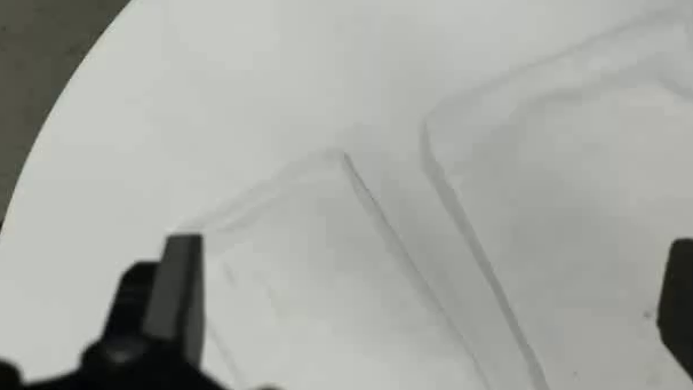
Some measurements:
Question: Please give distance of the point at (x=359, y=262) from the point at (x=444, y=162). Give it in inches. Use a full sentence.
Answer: The 3D distance between the point at (x=359, y=262) and the point at (x=444, y=162) comes to 3.3 in.

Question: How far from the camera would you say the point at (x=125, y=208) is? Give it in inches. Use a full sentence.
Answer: The depth at the point at (x=125, y=208) is 21.7 in.

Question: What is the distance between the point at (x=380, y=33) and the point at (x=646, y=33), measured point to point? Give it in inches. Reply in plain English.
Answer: Straight-line distance, the point at (x=380, y=33) to the point at (x=646, y=33): 5.8 in.

